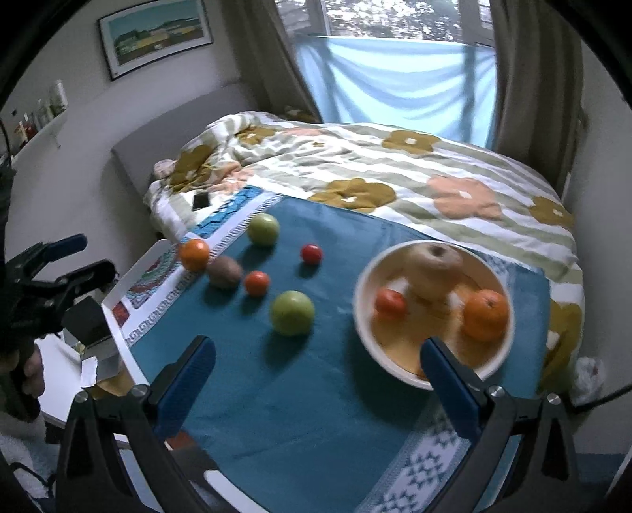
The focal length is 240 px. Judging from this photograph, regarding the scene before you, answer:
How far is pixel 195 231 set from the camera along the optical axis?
469 millimetres

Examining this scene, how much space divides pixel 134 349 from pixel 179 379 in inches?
13.62

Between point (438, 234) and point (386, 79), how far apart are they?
119.5 cm

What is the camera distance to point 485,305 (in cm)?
21.1

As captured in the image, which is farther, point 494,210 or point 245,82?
point 245,82

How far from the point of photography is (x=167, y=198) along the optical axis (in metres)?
0.981

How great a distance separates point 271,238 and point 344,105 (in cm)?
151.8

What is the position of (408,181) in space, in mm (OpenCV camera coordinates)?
(325, -311, 772)

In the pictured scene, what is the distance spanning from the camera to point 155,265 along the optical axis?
41.6 cm

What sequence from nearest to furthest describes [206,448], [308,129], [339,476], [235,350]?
[339,476], [206,448], [235,350], [308,129]

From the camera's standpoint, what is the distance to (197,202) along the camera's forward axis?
0.942 meters

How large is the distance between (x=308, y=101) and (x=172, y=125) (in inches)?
37.42

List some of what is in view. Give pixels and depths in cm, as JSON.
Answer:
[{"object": "bowl", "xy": [363, 316], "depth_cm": 26.3}]

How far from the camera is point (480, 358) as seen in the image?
0.216 m

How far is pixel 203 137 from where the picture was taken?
37.71 inches

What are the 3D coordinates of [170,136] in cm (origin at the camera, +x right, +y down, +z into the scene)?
(-85.3, -77.9, 106.5)

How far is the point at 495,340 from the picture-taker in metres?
0.215

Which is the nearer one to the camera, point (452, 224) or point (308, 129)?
point (452, 224)
